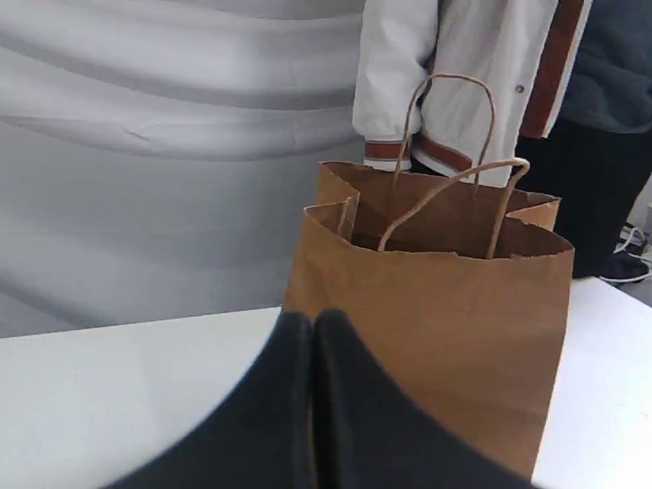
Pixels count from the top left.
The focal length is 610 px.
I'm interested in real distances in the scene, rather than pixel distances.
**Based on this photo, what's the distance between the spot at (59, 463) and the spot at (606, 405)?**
23.5in

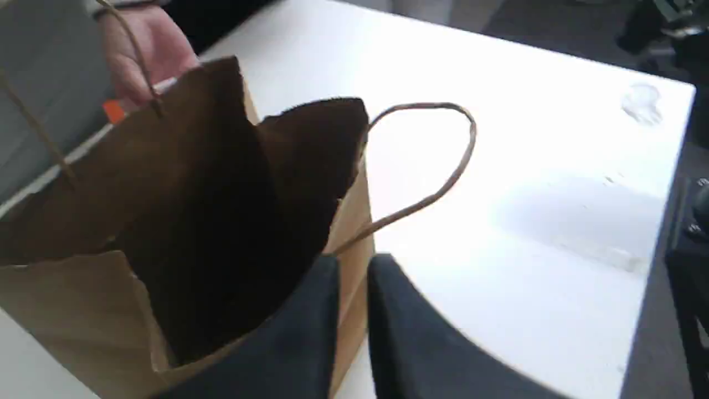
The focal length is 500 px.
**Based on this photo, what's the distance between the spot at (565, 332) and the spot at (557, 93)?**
13.8in

